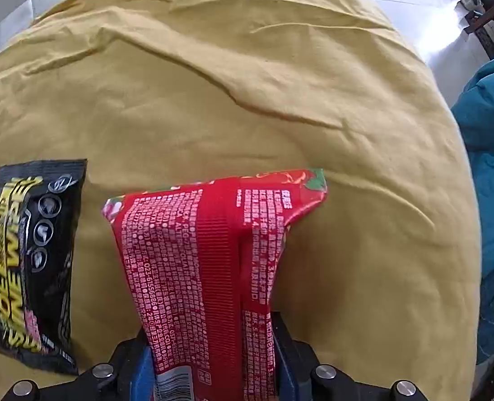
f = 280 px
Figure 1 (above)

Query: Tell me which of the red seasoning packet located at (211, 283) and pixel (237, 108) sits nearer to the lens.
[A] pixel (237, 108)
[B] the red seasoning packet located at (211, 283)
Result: [B]
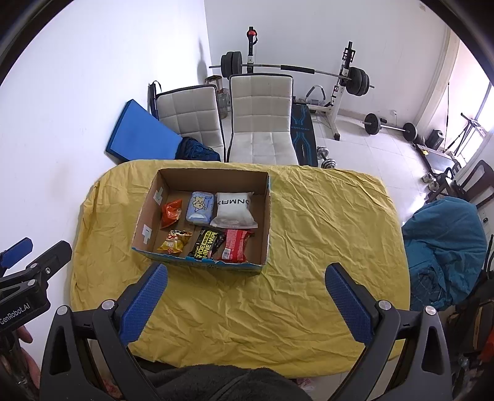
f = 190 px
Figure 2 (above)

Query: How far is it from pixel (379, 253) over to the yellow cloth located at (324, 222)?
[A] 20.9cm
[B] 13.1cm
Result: [A]
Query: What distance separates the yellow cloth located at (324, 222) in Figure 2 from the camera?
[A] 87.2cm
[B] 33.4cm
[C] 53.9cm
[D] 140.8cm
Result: [C]
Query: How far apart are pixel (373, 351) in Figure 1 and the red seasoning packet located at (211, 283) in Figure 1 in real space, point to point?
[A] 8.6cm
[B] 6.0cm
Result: [A]
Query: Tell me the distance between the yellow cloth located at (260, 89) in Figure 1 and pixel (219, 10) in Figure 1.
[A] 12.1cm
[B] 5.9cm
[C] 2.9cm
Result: [B]
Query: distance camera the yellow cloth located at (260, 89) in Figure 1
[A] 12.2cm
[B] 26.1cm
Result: [A]
